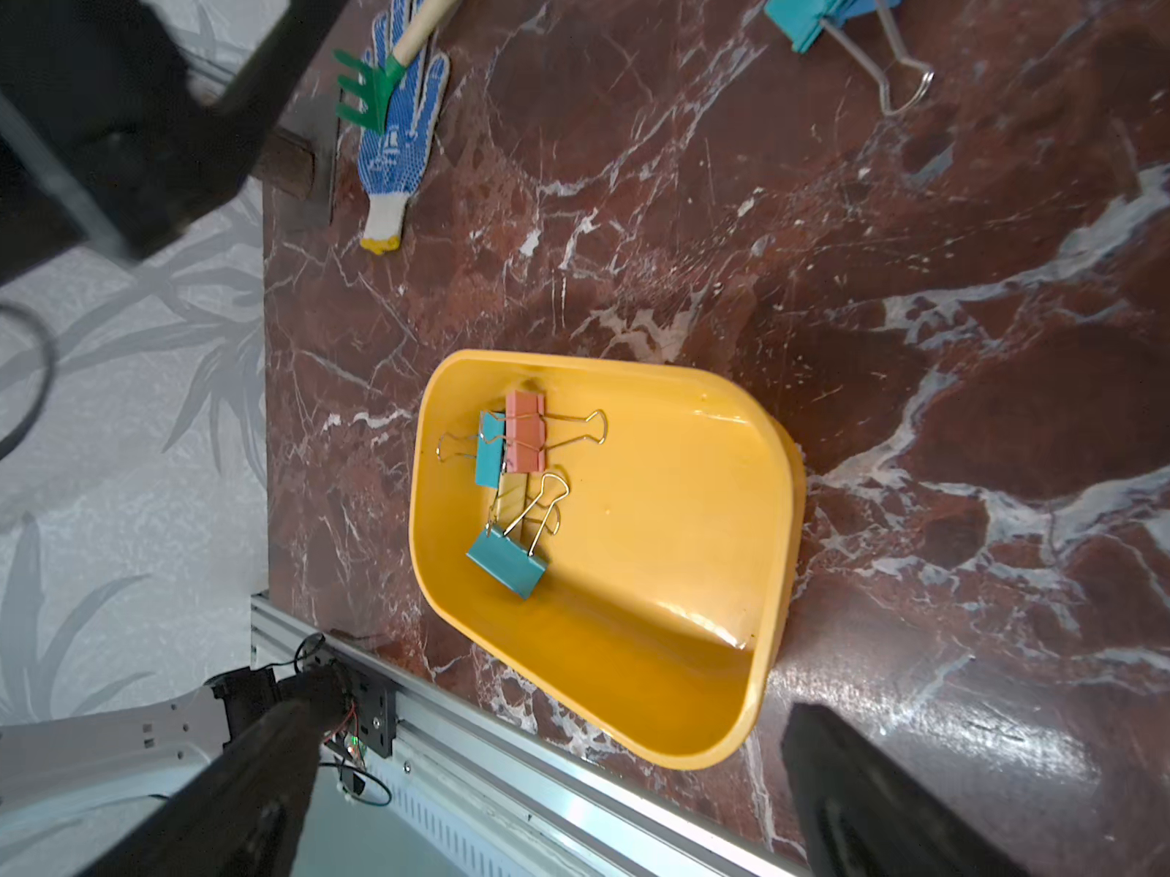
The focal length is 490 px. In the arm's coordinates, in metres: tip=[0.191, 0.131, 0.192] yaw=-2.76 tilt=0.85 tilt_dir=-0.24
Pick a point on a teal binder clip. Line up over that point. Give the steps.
Teal binder clip: at (512, 564)
Spot straight below the gripper: (772, 584)
Offset right in the image ≈ -0.183 m
Offset up in the image ≈ -0.031 m (measured parallel to the ground, though from here the point appears above the landing spot)
Image right, in the arm's axes = (cos(yaw), sin(yaw)) = (cos(-2.76), sin(-2.76)) = (-0.928, -0.372)
Image up, in the arm's axes = (-sin(yaw), cos(yaw)) = (0.372, -0.928)
Move = offset right × image right + offset up × image up = -0.183 × (-0.928, -0.372) + (-0.031) × (0.372, -0.928) = (0.158, 0.097) m
Goal = tip + move = (0.191, 0.131) + (0.158, 0.097) = (0.349, 0.228) m
Length of the move = √(0.158² + 0.097²) = 0.185 m
Lined up already (within 0.02 m)? 0.185 ≥ 0.02, so no
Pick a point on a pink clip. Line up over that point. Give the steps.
Pink clip: at (522, 403)
Spot straight below the gripper: (772, 584)
Offset right in the image ≈ -0.177 m
Offset up in the image ≈ 0.071 m
Image right, in the arm's axes = (cos(yaw), sin(yaw)) = (cos(-2.76), sin(-2.76)) = (-0.928, -0.372)
Image up, in the arm's axes = (-sin(yaw), cos(yaw)) = (0.372, -0.928)
Move = offset right × image right + offset up × image up = -0.177 × (-0.928, -0.372) + 0.071 × (0.372, -0.928) = (0.191, 0.000) m
Goal = tip + move = (0.191, 0.131) + (0.191, 0.000) = (0.382, 0.131) m
Length of the move = √(0.191² + 0.000²) = 0.191 m
Lined up already (within 0.02 m)? 0.191 ≥ 0.02, so no
